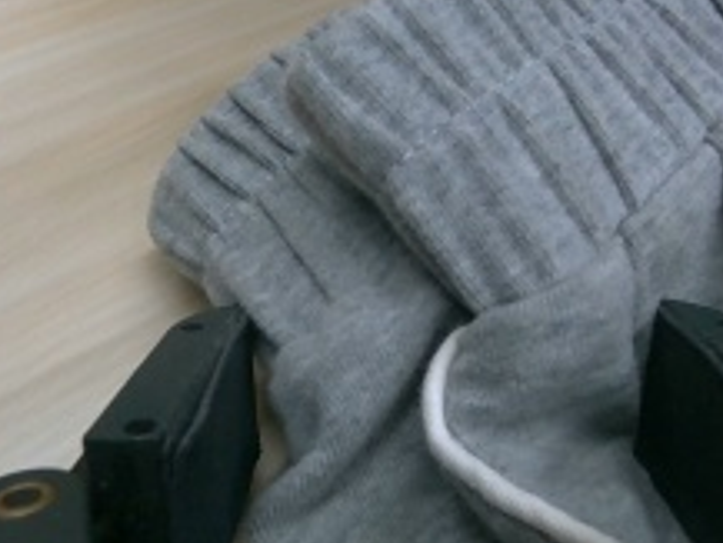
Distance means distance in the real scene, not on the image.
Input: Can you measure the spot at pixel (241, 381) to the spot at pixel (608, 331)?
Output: about 46 millimeters
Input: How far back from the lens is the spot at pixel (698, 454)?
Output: about 82 millimeters
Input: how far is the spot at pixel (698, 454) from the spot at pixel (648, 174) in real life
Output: about 37 millimeters
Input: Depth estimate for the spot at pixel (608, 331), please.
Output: about 90 millimeters
